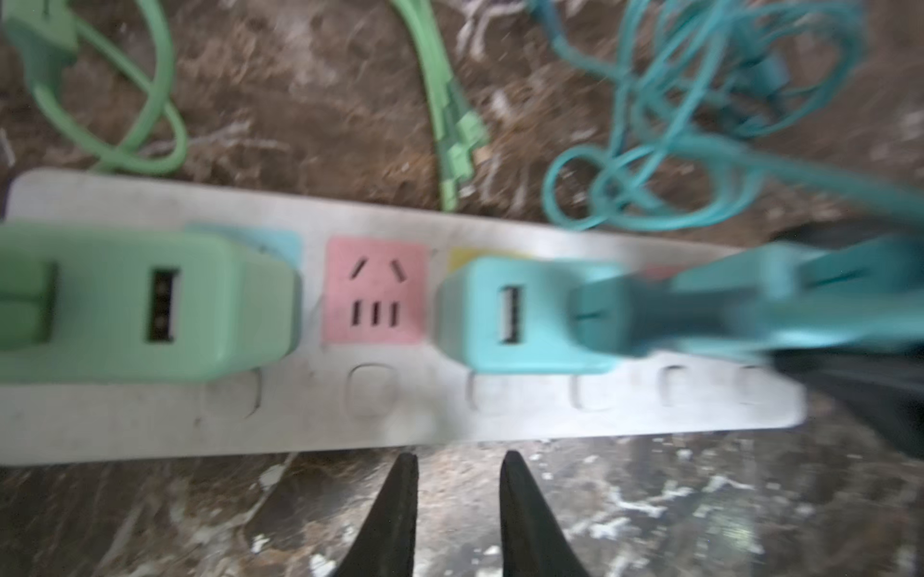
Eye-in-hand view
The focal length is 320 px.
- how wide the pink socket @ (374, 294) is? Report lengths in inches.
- 1.3 inches.
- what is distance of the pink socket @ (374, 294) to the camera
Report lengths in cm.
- 11.1 centimeters.
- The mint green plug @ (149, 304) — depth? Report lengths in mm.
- 57 millimeters.
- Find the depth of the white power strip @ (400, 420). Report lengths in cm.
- 10.9 centimeters.
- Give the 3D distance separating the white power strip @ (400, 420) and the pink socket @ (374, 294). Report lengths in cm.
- 4.1 centimeters.
